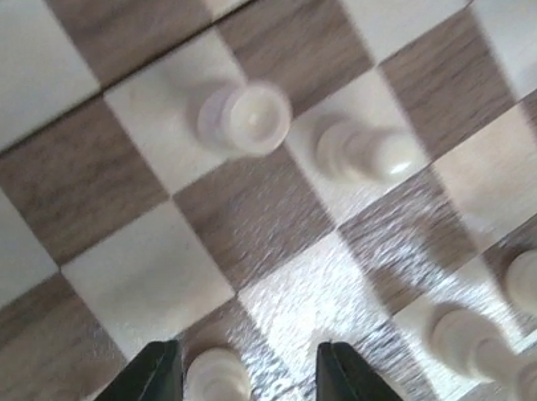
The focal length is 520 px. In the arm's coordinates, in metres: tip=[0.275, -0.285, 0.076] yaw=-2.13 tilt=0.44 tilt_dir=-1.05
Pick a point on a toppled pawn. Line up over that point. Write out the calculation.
Toppled pawn: pixel (218, 379)
Spot straight below the gripper: (221, 317)
Error right in the picture: about -0.003 m
Error up in the picture: about -0.011 m
Picture right, in the arm's axes = (cos(yaw), sin(yaw)) = (cos(-2.13), sin(-2.13)) = (-0.531, -0.848)
Picture up, in the arm's axes = (-sin(yaw), cos(yaw)) = (0.848, -0.531)
Move = error right * picture right + error up * picture up = -0.003 * (-0.531, -0.848) + (-0.011) * (0.848, -0.531) = (-0.008, 0.008) m
Target = tip + move = (0.275, -0.285) + (-0.008, 0.008) = (0.267, -0.277) m
Length of the move = sqrt((-0.008)^2 + 0.008^2) = 0.011 m
Lined up before moving (within 0.02 m)? 0.011 < 0.02, so yes
